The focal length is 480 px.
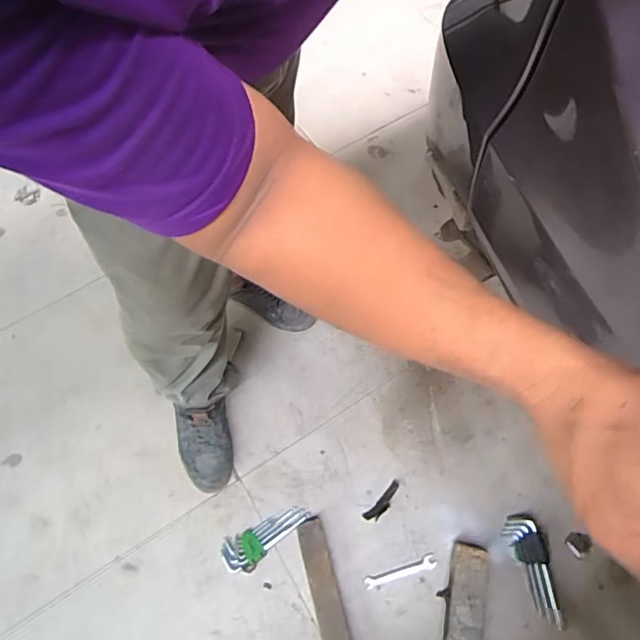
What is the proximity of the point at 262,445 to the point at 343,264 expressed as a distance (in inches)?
30.28

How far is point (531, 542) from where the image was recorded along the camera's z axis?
0.891m

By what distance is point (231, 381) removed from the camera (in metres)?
0.947

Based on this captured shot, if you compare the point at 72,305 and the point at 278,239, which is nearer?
the point at 278,239

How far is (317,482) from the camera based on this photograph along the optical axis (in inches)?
37.54

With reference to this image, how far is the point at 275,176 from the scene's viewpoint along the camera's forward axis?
288mm

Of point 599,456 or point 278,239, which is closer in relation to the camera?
point 599,456

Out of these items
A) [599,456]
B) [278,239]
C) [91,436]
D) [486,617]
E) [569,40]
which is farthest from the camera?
[91,436]

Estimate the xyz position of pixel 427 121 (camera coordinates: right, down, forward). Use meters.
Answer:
(0.309, -0.577, 1.371)

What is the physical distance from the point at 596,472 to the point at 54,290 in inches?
46.99

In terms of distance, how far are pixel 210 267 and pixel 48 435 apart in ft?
2.147

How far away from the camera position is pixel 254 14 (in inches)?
12.79

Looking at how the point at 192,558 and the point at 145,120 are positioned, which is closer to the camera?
the point at 145,120

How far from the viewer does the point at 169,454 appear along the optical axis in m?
0.998

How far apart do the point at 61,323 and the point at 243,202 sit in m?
0.961

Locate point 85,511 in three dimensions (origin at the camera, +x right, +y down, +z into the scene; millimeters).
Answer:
(-450, 364, 929)

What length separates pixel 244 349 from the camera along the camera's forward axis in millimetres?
1077

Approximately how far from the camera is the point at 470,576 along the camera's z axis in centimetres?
85.8

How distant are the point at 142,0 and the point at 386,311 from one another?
0.190 meters

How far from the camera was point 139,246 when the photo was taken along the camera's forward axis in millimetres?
526

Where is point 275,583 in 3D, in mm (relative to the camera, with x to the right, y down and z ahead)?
(-81, 464, 887)

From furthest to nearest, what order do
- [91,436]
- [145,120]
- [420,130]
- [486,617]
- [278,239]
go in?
[420,130] → [91,436] → [486,617] → [278,239] → [145,120]

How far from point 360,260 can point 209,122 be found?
0.364 ft
